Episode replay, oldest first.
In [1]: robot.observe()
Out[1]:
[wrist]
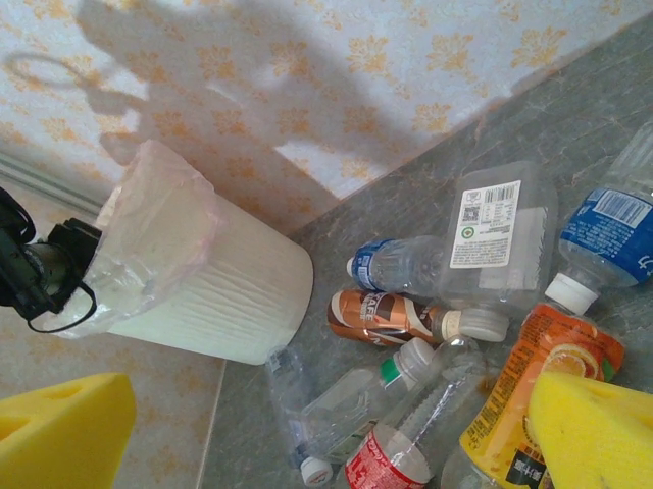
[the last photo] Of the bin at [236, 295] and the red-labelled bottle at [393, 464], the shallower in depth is the red-labelled bottle.
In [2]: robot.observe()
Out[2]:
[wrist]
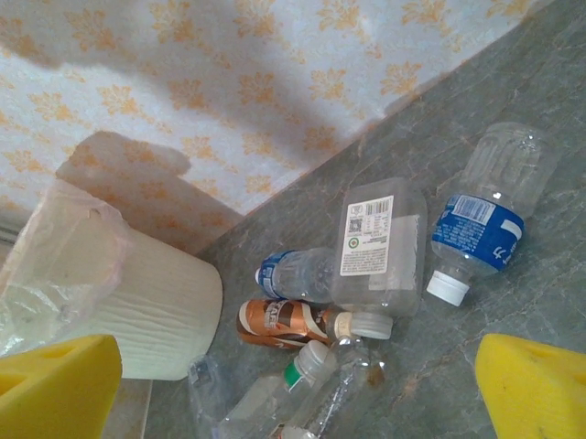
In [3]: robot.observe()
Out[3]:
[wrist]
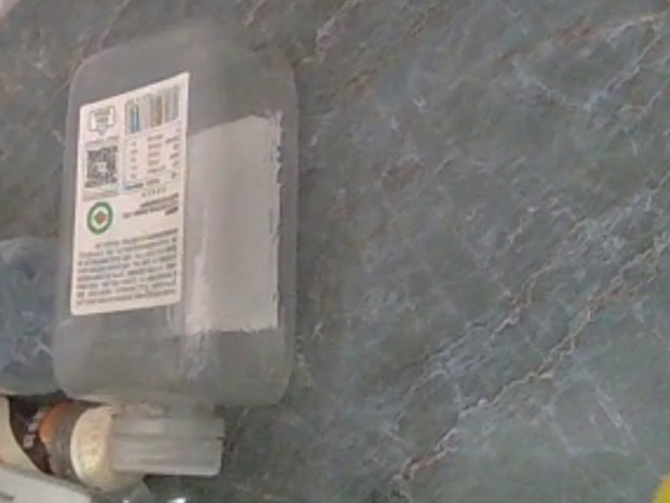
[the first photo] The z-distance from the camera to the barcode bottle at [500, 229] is 354 millimetres.
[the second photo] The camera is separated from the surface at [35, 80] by 452 millimetres.
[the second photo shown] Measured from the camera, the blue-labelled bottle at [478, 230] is 286 millimetres away.
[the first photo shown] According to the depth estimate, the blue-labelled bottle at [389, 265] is 425 millimetres from the camera.
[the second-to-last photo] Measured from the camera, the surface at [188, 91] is 472 millimetres away.
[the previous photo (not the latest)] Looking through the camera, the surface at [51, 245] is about 430 millimetres away.
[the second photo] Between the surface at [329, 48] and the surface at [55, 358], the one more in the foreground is the surface at [55, 358].
